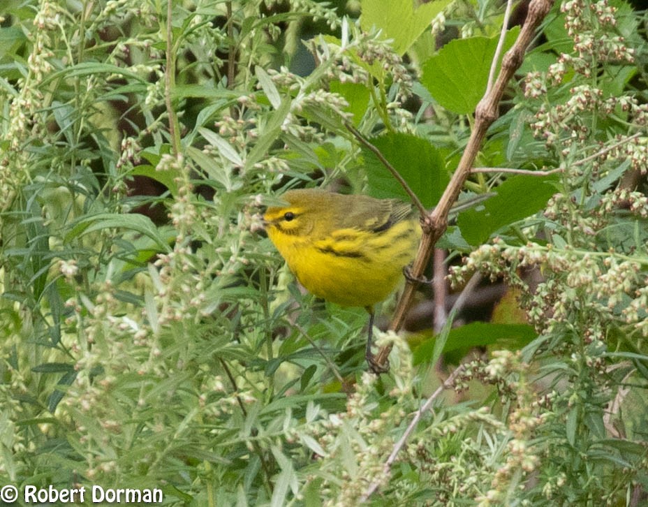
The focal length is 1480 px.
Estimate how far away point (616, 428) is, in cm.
74.3
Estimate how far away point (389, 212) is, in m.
0.991
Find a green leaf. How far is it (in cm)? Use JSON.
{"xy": [476, 339], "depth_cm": 72.0}
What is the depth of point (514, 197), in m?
0.666
